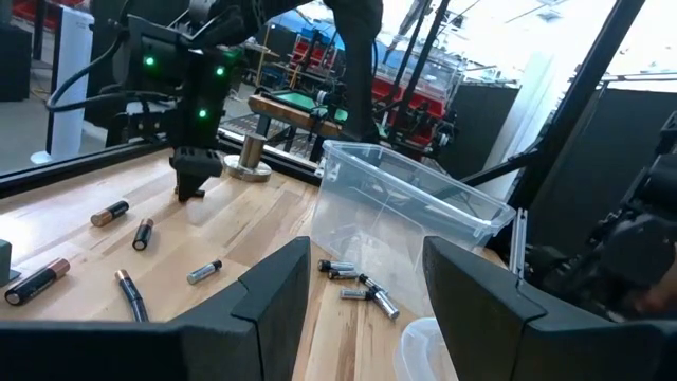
lateral offset of the batteries located at x=203, y=271 from the gripper fingers? Answer in inches. Roughly is fine. Reply in plain English. The TCP must translate sideways to align with the batteries located at x=203, y=271, by 6 in to the left.
how far is the batteries located at x=203, y=271 in front of gripper along the direction its pointing
Answer in inches. Roughly is fine. Reply in plain English. The remaining forward travel before the fingers are even with the batteries located at x=203, y=271 is 9 in.
Which direction, up or down in its own view, must the hand go to point right at the batteries located at x=203, y=271? Reply in plain English. Judging by the wrist camera, the tool tip reaches alignment with the batteries located at x=203, y=271 by moving down.
